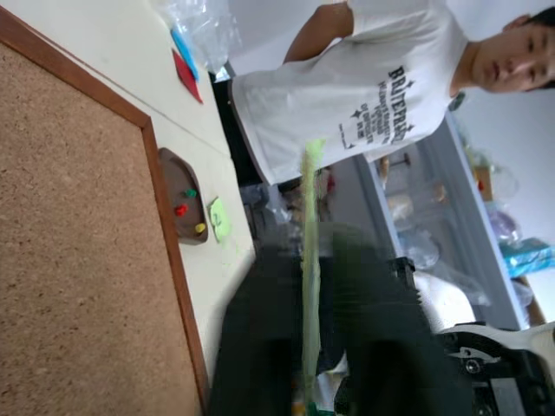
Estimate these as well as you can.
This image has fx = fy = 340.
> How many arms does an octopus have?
Eight arms
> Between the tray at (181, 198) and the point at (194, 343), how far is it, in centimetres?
13.9 cm
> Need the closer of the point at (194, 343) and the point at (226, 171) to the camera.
the point at (194, 343)
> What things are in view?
A cork board, a small dish of colored pins, green paper, a plastic bag, a person in a white T-shirt, and shelves are in view.
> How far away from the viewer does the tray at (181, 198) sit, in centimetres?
33.5 cm
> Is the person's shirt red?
No, the shirt is white with dark print.
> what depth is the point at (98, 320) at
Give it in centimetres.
17.1 cm
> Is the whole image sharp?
The dark gripper in the foreground is blurred, while the table and the background are clearer.
